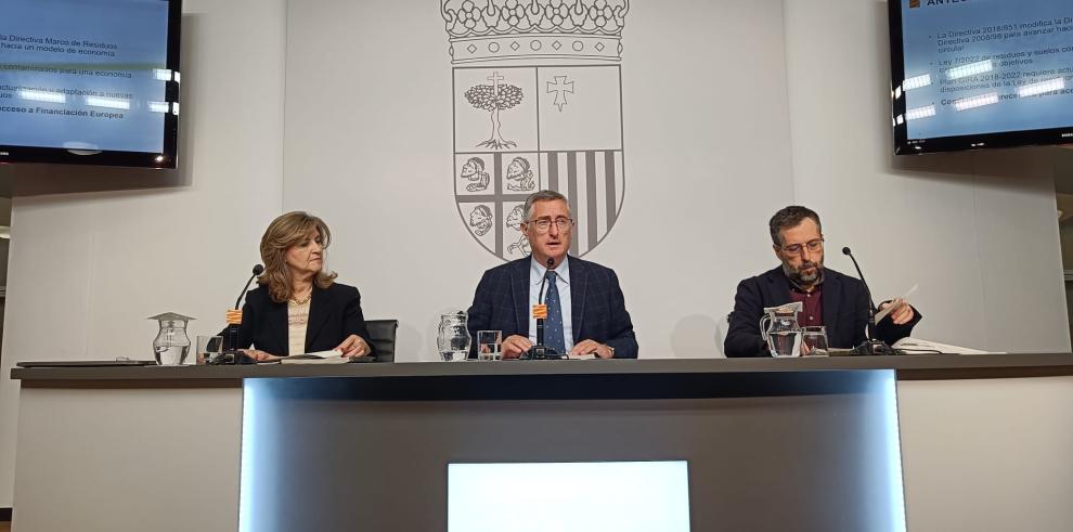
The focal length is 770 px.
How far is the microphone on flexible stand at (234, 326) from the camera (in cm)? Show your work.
Opposite edges: (255, 264), (243, 363)
True size ≈ 31.4 cm
Size in the image = sqrt((255 - 243)^2 + (363 - 264)^2) = 100 px
Distance from the camera = focal length * true size / size in the image = 770 * 31.4 / 100 = 241.8 cm
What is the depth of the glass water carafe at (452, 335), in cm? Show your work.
Opposite edges: (454, 311), (454, 361)
True size ≈ 15.2 cm
Size in the image = 361 - 311 = 50 px
Distance from the camera = focal length * true size / size in the image = 770 * 15.2 / 50 = 234.1 cm
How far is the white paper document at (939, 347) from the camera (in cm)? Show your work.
Opposite edges: (900, 339), (1001, 353)
True size ≈ 28.1 cm
Size in the image = sqrt((1001 - 900)^2 + (353 - 339)^2) = 102 px
Distance from the camera = focal length * true size / size in the image = 770 * 28.1 / 102 = 212.1 cm
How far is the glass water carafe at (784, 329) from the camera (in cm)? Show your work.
Opposite edges: (781, 305), (781, 357)
True size ≈ 14.9 cm
Size in the image = 357 - 305 = 52 px
Distance from the camera = focal length * true size / size in the image = 770 * 14.9 / 52 = 220.6 cm
